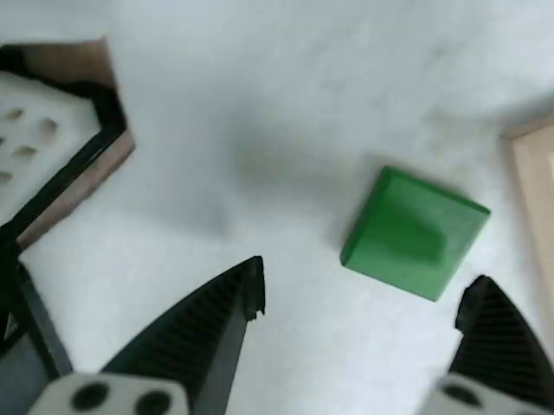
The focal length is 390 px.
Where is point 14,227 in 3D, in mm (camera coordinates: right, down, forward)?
(-88, 6, 126)

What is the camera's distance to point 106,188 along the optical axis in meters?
0.123

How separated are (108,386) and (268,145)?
7.5 cm

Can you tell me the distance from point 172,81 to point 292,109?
0.035 meters

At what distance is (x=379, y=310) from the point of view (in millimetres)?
142

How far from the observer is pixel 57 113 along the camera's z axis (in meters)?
0.106

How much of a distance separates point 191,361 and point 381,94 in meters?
0.086

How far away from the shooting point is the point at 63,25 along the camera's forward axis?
0.106 metres

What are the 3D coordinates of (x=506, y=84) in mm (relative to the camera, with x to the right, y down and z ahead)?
(63, -36, 113)

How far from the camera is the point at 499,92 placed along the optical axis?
114mm

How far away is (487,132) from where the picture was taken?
118 millimetres

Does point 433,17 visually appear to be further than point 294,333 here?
No

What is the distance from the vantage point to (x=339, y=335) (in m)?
0.147

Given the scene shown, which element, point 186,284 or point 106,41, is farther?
point 186,284

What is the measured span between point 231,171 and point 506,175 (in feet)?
0.283

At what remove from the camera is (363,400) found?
0.522ft

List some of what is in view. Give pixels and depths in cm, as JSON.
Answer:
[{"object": "green square", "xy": [415, 232], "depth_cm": 12.3}]
